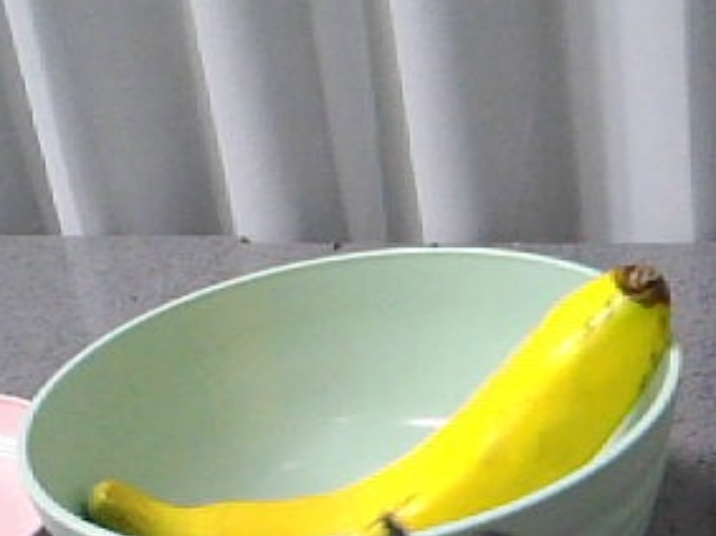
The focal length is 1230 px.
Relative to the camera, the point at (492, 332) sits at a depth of 44.7 cm.
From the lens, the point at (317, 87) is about 76.6 cm away.
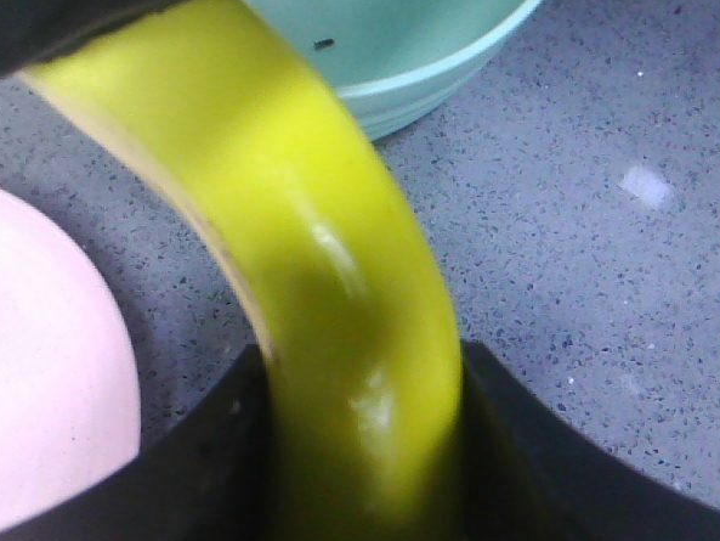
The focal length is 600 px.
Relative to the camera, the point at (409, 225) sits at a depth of 9.9 cm.
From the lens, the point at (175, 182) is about 9.4 cm away.
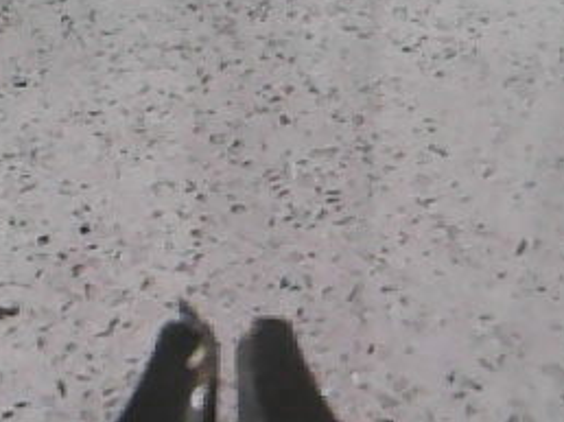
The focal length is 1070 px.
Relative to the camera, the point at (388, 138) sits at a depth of 21.0 cm.
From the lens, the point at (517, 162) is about 20.4 cm away.
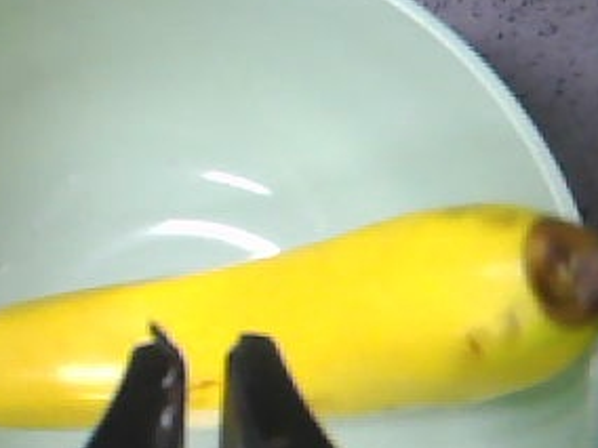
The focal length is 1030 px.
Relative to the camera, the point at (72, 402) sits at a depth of 24.8 cm.
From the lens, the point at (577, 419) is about 19.8 cm away.
